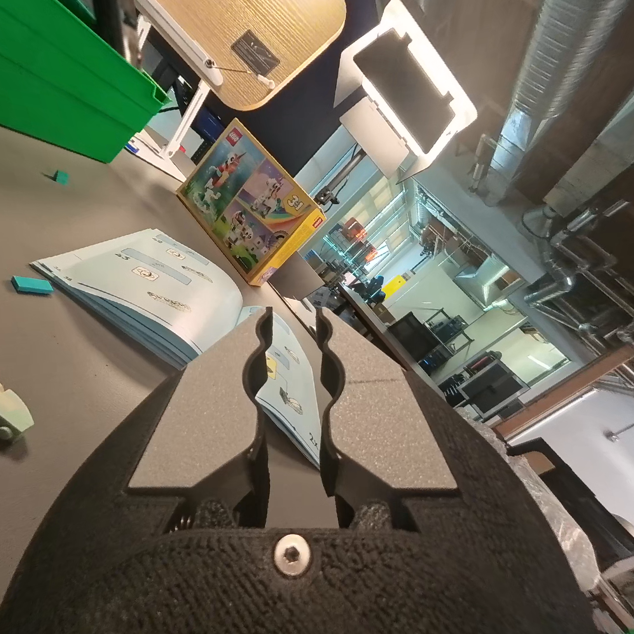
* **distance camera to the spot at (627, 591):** 146.6in
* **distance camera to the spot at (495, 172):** 160.2in
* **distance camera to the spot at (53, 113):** 10.5in
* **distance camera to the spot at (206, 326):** 9.1in
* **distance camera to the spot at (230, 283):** 13.3in
